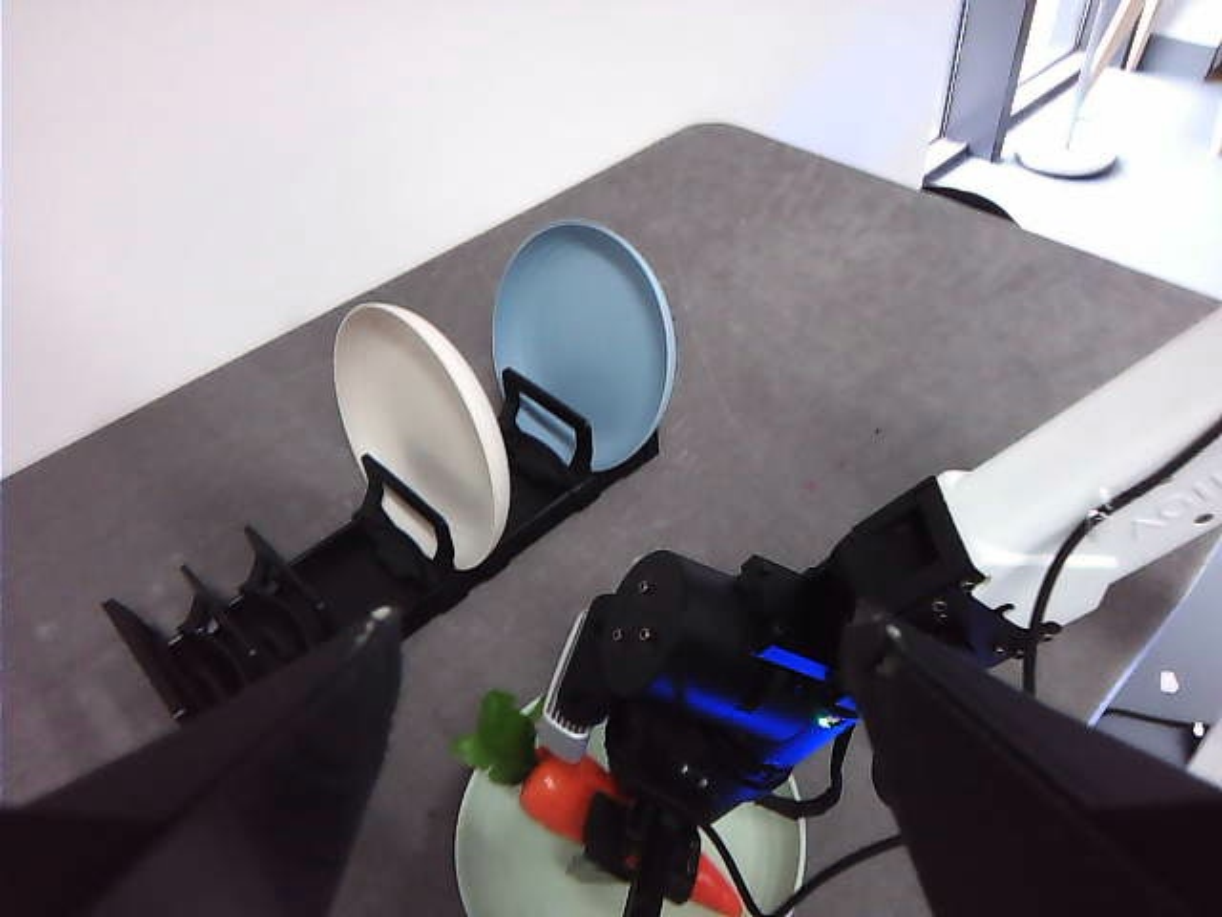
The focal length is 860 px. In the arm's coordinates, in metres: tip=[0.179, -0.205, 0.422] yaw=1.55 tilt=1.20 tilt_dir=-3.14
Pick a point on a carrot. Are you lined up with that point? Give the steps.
Carrot: pixel (571, 788)
Going straight down, the gripper lands: below the picture
Gap right in the picture ≈ -0.046 m
Gap up in the picture ≈ 0.137 m
Picture right, in the arm's axes = (cos(yaw), sin(yaw)) = (cos(1.55), sin(1.55)) = (0.021, 1.000)
Picture up, in the arm's axes = (-sin(yaw), cos(yaw)) = (-1.000, 0.021)
Move = gap right × picture right + gap up × picture up = -0.046 × (0.021, 1.000) + 0.137 × (-1.000, 0.021) = (-0.138, -0.043) m
Target = tip + move = (0.179, -0.205) + (-0.138, -0.043) = (0.041, -0.248) m
Distance to move = √((-0.138)² + (-0.043)²) = 0.145 m
Lined up (within 0.02 m)? 0.145 ≥ 0.02, so no
